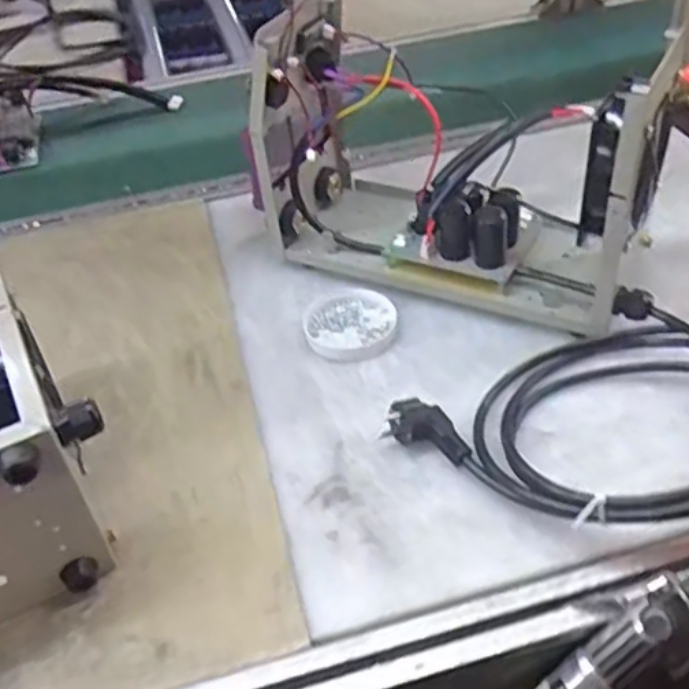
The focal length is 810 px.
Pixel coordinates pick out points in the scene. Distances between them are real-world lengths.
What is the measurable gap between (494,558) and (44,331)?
1.547ft

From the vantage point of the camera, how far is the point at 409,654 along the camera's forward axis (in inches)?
20.79

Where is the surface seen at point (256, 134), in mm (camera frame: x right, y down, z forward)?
(-83, -198, 764)

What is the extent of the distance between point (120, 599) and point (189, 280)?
1.258 ft

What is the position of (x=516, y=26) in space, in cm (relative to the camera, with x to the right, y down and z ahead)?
(28.0, -51.9, 131.3)

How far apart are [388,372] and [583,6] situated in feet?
3.082

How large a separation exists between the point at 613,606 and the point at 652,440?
16.5 centimetres

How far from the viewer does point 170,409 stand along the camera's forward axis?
0.732 metres

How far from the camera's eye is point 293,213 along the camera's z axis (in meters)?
0.883

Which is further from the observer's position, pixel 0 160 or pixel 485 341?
pixel 0 160

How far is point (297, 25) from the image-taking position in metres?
0.752

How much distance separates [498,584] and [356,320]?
0.312 meters

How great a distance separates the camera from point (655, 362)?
2.214ft

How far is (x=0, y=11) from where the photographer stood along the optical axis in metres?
1.602

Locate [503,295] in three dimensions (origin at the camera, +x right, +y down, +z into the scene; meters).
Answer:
(0.154, -0.047, 0.777)

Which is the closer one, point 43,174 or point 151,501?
point 151,501

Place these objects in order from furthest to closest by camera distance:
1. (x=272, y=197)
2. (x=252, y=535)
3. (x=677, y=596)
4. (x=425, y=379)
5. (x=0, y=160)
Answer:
(x=0, y=160) > (x=272, y=197) > (x=425, y=379) > (x=252, y=535) > (x=677, y=596)

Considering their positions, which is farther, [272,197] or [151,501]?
[272,197]

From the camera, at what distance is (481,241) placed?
0.769 meters

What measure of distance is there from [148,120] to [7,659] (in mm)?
832

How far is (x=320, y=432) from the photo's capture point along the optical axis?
67.1 cm

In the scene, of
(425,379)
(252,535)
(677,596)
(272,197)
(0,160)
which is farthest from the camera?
(0,160)

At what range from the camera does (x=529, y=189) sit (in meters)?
0.955
